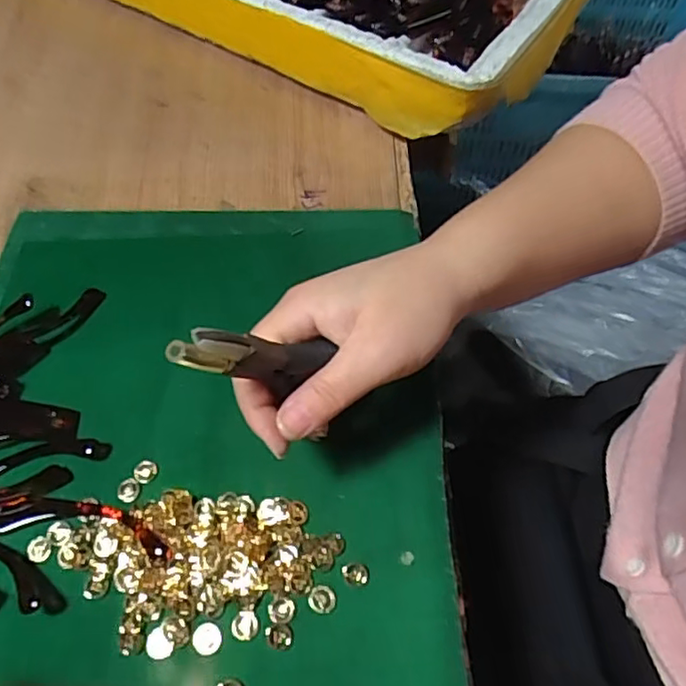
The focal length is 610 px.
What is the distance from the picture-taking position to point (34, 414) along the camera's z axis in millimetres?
339

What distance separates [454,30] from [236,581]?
0.401 meters

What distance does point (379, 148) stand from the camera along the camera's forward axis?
0.443 m

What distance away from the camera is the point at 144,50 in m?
0.509

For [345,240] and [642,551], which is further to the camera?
[345,240]

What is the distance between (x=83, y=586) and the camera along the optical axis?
30.6 centimetres

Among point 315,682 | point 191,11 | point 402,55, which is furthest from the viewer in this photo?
point 191,11

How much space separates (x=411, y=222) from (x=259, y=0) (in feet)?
0.670

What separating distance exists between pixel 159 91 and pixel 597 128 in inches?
13.11

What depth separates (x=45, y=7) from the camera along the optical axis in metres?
0.532

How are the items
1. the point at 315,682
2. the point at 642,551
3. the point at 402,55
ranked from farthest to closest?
the point at 402,55, the point at 642,551, the point at 315,682

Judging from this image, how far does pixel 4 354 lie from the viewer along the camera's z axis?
35.3 cm

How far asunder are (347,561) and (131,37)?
477mm

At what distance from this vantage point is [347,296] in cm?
26.8

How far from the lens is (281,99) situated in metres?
0.474

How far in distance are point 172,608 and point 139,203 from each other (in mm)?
268

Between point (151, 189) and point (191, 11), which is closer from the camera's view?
point (151, 189)

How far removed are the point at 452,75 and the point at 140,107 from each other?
0.248m

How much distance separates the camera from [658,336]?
88.1 centimetres

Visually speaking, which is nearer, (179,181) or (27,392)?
(27,392)

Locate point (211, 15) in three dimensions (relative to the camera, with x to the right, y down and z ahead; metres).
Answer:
(-0.107, -0.265, 0.467)

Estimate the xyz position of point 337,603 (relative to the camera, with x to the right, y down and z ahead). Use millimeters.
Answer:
(-4, 123, 301)

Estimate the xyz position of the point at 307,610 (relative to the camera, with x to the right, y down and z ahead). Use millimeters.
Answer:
(-18, 126, 300)
